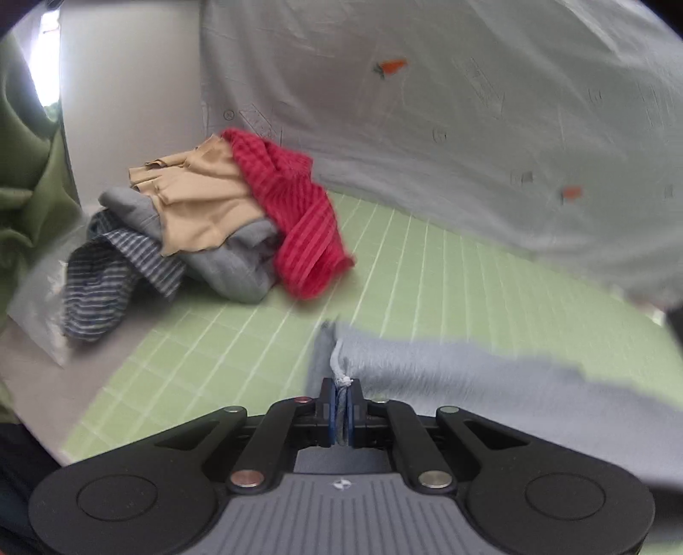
How far back from the lens is the spot at (291,281)?
A: 37.6 centimeters
B: 58.3 centimeters
C: 24.2 centimeters
D: 15.6 centimeters
A: 37.6 centimeters
The spot at (185,367) vs the spot at (433,238): is the first one farther from the camera?
A: No
B: Yes
A: No
How far into the scene is the spot at (223,105), counting from the camera?
A: 60.5 centimeters
B: 15.0 centimeters
C: 121.5 centimeters
D: 30.1 centimeters
A: 60.5 centimeters
Check whether the distance from the camera to the spot at (274,70) exceeds 100 centimeters.
A: No
B: Yes
A: No
How far into the scene is the spot at (519,166), counting from the camera?
A: 55.1 centimeters
B: 25.9 centimeters
A: 55.1 centimeters
Is the spot at (558,304) more than 35 centimeters from where the picture was taken?
A: Yes
B: No
A: Yes
